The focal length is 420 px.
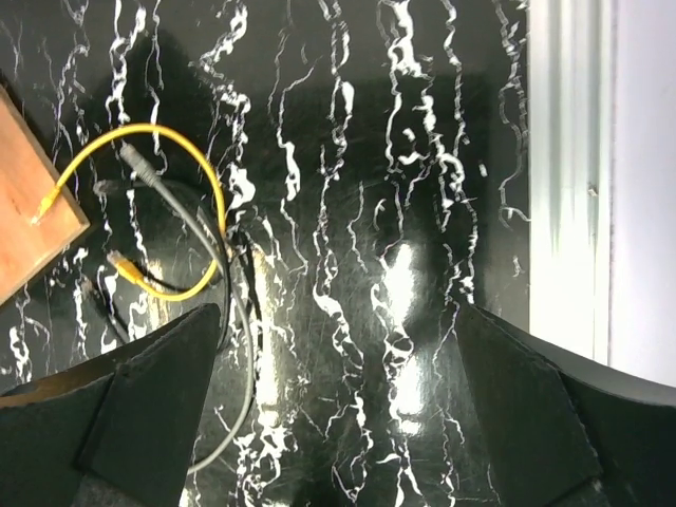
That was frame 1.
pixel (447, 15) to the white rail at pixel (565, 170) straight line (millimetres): 160
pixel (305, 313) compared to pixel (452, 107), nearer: pixel (452, 107)
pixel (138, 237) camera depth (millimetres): 431
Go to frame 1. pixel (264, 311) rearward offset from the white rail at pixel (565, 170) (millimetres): 75
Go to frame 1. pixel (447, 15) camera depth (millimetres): 339
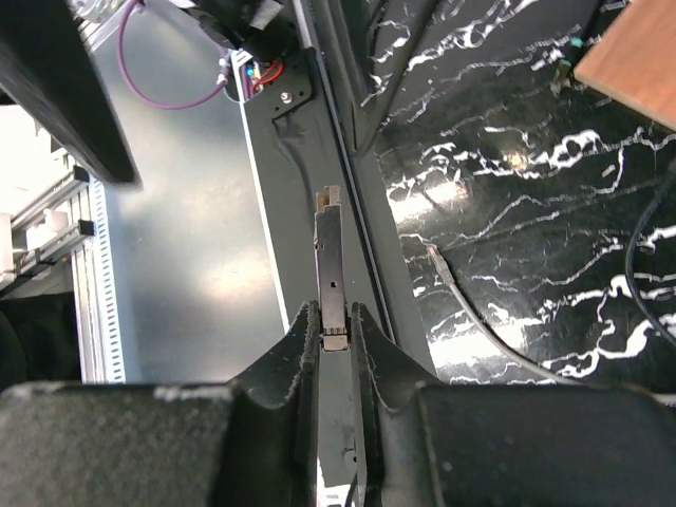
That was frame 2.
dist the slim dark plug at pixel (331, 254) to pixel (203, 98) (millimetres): 587
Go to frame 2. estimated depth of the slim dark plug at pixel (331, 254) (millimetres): 123
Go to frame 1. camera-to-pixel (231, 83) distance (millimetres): 388
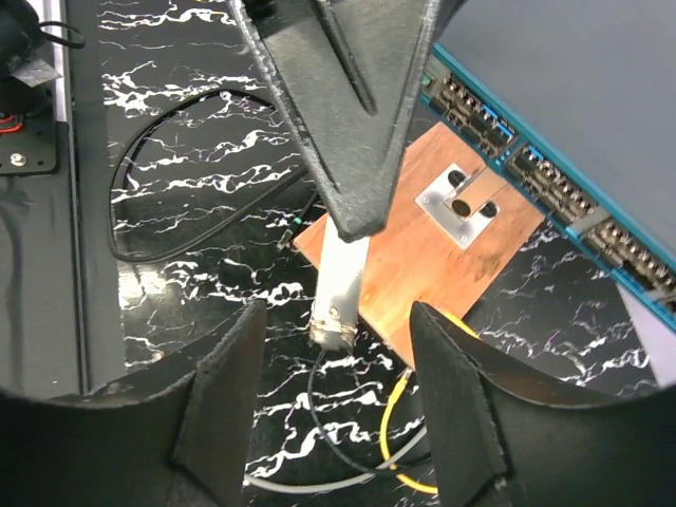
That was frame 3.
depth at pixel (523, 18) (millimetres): 290
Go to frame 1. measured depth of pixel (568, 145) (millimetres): 329
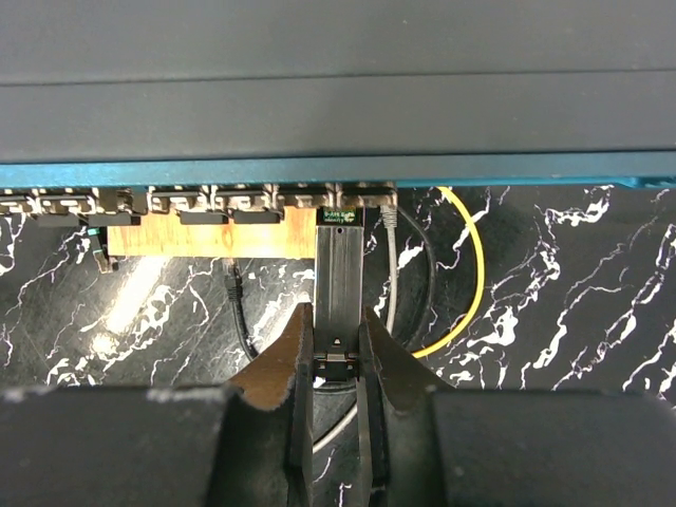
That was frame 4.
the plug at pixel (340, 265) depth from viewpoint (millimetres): 118
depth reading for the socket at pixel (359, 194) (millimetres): 93
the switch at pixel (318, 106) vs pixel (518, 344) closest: switch at pixel (318, 106)
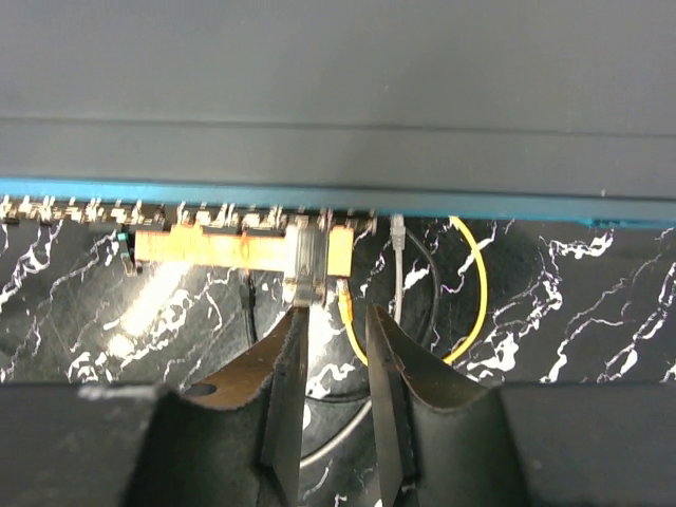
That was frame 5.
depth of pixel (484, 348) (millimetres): 431
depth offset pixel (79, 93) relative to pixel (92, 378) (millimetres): -331
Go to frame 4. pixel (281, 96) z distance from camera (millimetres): 83
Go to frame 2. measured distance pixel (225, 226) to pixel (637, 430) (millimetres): 575
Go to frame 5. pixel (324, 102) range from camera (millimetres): 107
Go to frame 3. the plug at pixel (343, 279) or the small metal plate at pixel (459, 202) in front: plug
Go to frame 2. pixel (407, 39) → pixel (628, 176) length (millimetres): 271
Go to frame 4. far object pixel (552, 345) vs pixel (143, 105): pixel (552, 345)
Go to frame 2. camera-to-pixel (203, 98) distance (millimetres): 619
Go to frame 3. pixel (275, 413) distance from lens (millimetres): 456
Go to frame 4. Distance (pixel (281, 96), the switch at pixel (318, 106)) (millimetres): 8
